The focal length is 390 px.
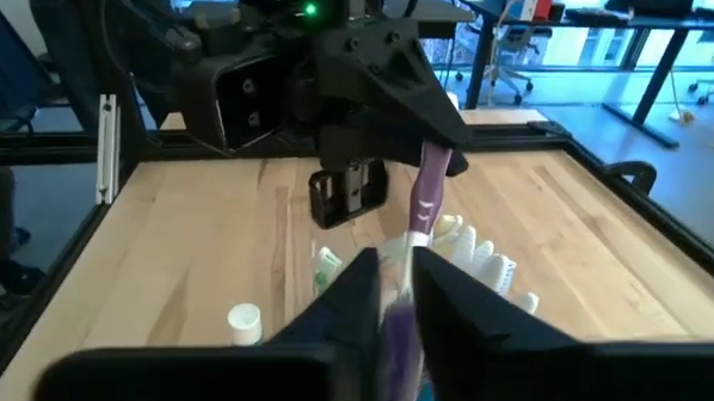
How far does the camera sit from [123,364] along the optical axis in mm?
35

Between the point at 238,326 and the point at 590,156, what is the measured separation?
2.067ft

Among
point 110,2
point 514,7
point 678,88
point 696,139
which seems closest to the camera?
point 110,2

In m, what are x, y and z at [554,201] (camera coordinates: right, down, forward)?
(0.290, 0.001, 0.559)

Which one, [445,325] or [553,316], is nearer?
[445,325]

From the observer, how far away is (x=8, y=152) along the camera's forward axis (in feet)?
1.867

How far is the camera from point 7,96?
231.8 cm

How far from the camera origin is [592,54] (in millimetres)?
3482

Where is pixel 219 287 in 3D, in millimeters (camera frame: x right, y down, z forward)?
(-143, 90, 405)

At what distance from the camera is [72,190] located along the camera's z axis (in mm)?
1787

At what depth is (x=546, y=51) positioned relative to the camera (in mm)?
3420

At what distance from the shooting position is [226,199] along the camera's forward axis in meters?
0.528

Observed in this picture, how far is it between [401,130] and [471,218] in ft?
1.228

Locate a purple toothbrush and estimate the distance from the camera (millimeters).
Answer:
(426, 201), 155 millimeters

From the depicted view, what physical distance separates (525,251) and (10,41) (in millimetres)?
3171

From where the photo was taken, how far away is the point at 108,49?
19.34 inches

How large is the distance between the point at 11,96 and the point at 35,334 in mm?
2801

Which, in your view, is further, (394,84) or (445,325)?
(394,84)
